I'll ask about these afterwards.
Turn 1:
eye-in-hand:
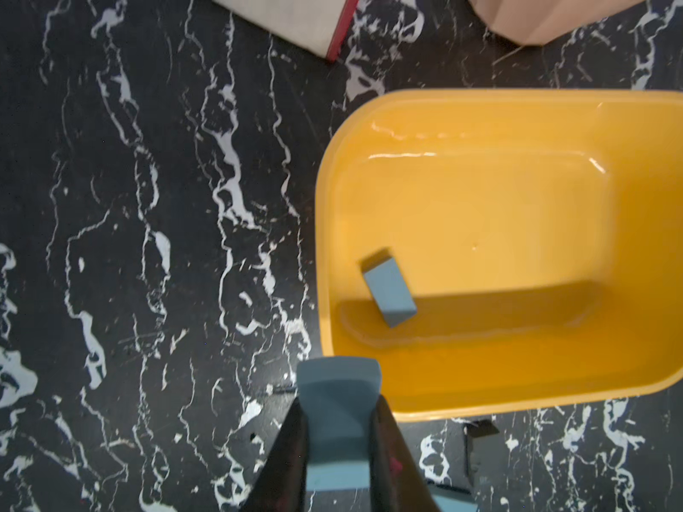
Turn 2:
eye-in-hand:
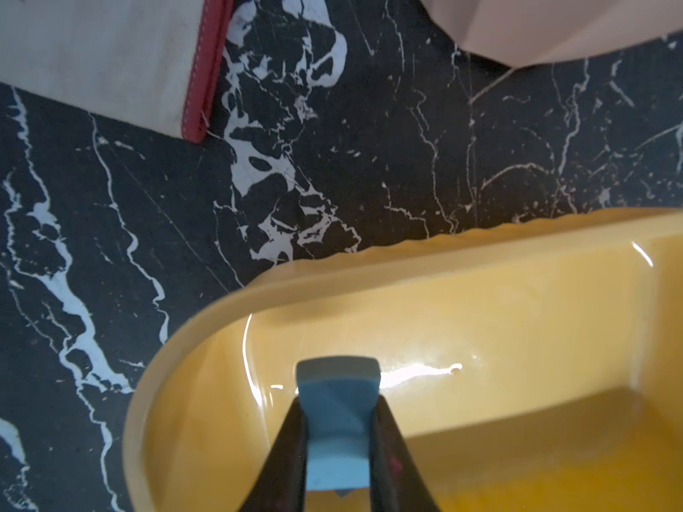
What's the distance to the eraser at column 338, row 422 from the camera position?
It's about 0.088 m away.
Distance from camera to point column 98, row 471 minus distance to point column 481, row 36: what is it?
About 0.051 m.
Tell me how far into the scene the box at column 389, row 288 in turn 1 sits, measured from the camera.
Looks like 0.204 m.
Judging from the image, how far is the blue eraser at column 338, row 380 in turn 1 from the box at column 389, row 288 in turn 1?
Roughly 0.127 m in a straight line.
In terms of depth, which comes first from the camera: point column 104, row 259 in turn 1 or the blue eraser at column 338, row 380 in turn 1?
It's the blue eraser at column 338, row 380 in turn 1.
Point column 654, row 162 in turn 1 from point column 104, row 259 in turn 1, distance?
Looks like 0.371 m.
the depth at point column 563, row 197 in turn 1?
Somewhere near 0.220 m.
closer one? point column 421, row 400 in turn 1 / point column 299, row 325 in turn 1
I'd say point column 421, row 400 in turn 1.
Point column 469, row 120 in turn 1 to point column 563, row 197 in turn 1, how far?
About 0.112 m.
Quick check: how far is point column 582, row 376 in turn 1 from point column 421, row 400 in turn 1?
My estimate is 0.109 m.
